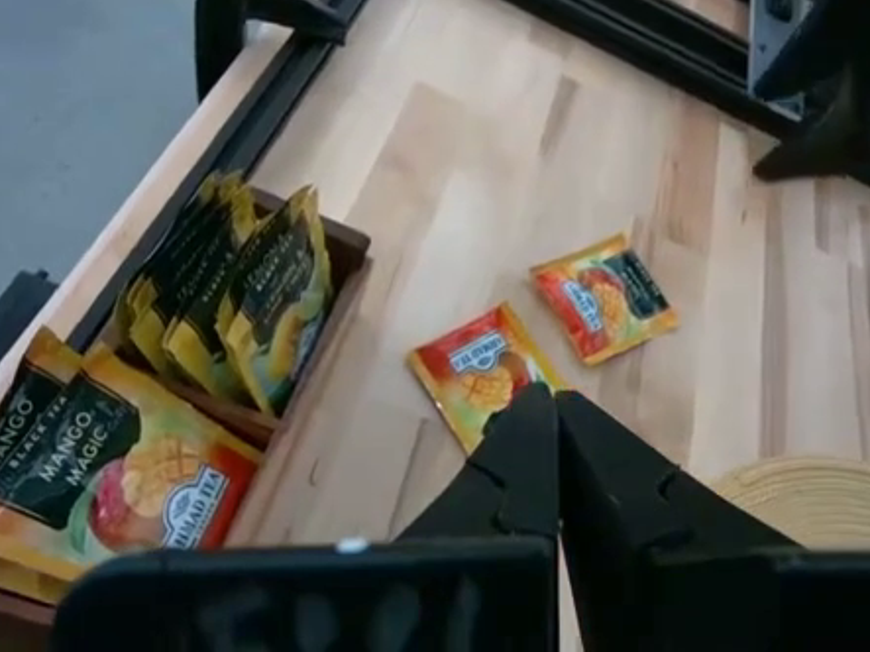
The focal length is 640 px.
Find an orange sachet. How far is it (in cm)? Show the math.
Position in the image: (599, 289)
Edges: (577, 252), (633, 345)
Span in the image = sqrt((633 - 577)**2 + (345 - 252)**2) = 109 px
True span ~ 6.3 cm
Distance = focal length * true span / span in the image = 640 * 6.3 / 109 = 37.0 cm
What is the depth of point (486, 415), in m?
0.310
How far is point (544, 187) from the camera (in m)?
0.398
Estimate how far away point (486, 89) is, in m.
0.419
